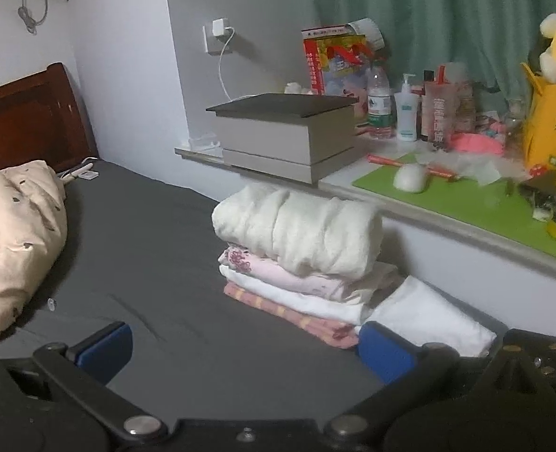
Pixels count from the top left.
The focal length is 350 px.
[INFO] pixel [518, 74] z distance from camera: 820mm
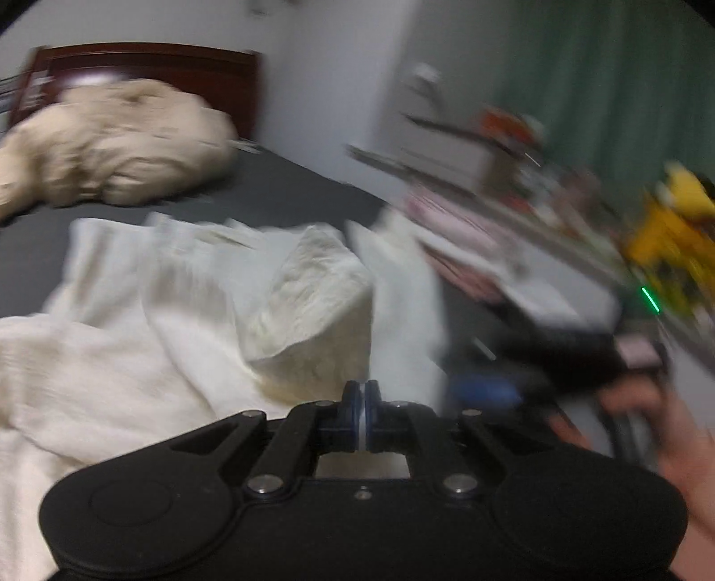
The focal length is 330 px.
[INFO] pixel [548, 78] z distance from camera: 1009mm
